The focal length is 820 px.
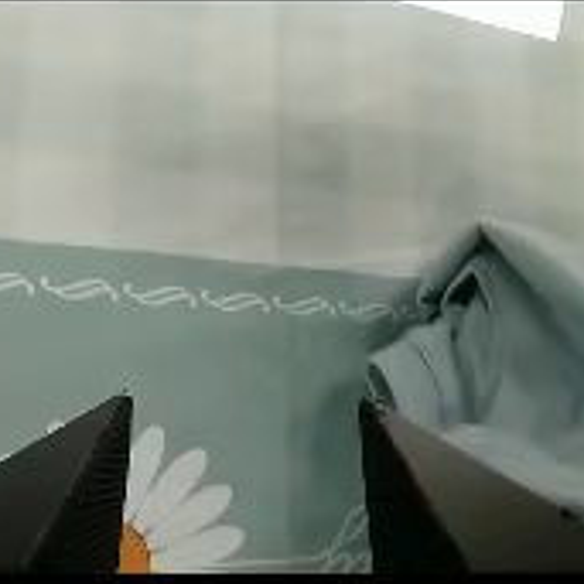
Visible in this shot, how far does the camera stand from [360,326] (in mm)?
387

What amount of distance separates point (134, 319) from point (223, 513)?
0.089 metres

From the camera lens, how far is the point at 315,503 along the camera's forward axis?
359mm

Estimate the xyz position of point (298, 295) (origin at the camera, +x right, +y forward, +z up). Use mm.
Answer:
(3, 375, -2)

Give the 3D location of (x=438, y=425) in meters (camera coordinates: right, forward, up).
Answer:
(0.070, 0.394, -0.064)

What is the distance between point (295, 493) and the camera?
1.168ft

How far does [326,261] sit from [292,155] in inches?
2.07

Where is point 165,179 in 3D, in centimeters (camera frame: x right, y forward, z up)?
(-5.5, 35.7, 4.9)

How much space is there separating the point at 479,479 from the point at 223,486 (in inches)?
10.34

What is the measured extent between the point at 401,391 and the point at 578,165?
18.1 cm

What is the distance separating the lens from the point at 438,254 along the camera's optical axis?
16.31 inches

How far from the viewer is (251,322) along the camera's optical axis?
0.362 metres

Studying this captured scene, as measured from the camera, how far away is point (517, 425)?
1.317 ft

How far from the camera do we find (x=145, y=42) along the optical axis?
0.365 meters

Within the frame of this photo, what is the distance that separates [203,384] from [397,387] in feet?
0.315

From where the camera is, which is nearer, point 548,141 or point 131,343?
point 131,343

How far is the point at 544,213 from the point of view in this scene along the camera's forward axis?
45.1cm

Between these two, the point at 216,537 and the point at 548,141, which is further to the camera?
the point at 548,141

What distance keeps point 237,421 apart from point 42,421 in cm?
8.2

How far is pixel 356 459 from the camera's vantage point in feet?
1.222

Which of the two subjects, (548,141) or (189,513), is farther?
(548,141)
